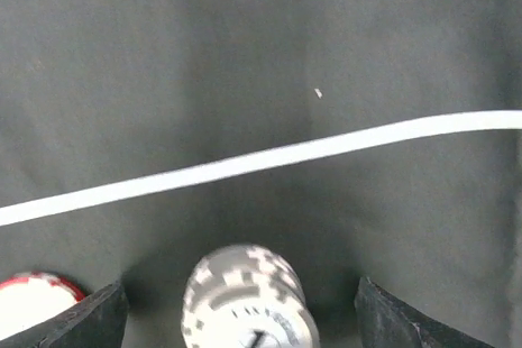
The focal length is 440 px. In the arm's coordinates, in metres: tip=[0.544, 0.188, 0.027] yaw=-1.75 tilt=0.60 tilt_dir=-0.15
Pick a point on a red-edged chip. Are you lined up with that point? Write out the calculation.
Red-edged chip: at (29, 299)
Going straight down, the gripper lands at: (241, 292)
Gap right in the image ≈ -0.072 m
Gap up in the image ≈ -0.001 m
Image right, in the arm's axes = (cos(yaw), sin(yaw)) = (cos(-1.75), sin(-1.75)) = (-0.178, -0.984)
Image up, in the arm's axes = (-sin(yaw), cos(yaw)) = (0.984, -0.178)
Move = gap right × image right + gap up × image up = -0.072 × (-0.178, -0.984) + (-0.001) × (0.984, -0.178) = (0.012, 0.071) m
Goal = tip + move = (0.544, 0.188) + (0.012, 0.071) = (0.556, 0.259) m
Length of the move = √(0.012² + 0.071²) = 0.072 m
Lined up (within 0.02 m)? 0.072 ≥ 0.02, so no
